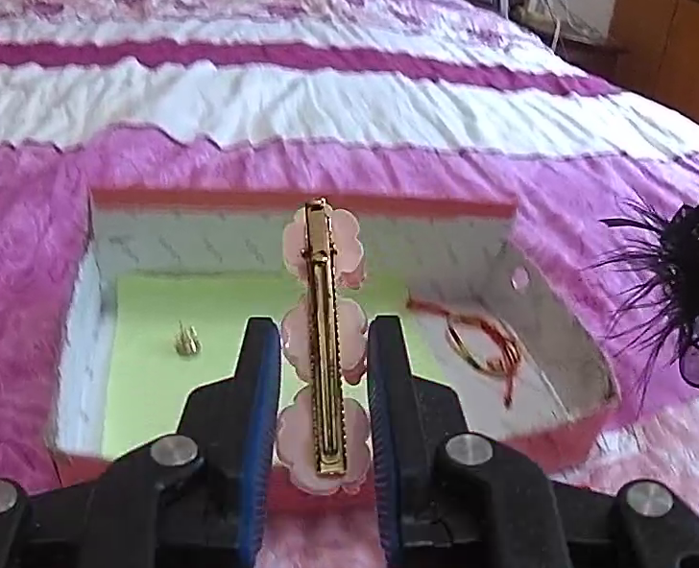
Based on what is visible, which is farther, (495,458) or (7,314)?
(7,314)

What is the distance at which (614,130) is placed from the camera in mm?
863

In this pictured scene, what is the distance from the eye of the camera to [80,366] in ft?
0.935

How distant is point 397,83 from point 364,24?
434mm

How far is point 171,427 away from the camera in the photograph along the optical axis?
0.288m

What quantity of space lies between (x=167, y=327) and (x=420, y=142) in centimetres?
42.3

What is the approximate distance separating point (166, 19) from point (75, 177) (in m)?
0.770

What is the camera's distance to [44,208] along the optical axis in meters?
0.396

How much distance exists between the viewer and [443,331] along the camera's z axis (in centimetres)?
38.8

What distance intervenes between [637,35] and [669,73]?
0.260 m

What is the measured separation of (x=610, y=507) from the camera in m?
0.076

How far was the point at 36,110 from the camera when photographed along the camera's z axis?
58.3 cm

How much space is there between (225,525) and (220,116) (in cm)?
60.8

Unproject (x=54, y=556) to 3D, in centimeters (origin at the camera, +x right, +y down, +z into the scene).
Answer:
(-3.8, 3.8, 6.6)

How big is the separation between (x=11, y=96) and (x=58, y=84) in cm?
6.8

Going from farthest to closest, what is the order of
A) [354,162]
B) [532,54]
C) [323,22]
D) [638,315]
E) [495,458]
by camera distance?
[532,54] → [323,22] → [354,162] → [638,315] → [495,458]

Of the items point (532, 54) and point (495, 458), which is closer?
point (495, 458)

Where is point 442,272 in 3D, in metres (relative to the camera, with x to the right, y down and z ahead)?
(0.063, -0.007, 0.402)

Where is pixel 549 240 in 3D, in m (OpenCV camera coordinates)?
(0.179, -0.035, 0.505)

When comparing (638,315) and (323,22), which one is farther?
(323,22)

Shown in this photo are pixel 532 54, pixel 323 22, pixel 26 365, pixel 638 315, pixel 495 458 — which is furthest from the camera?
pixel 532 54

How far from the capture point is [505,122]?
0.809 metres

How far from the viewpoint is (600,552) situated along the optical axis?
0.070 m
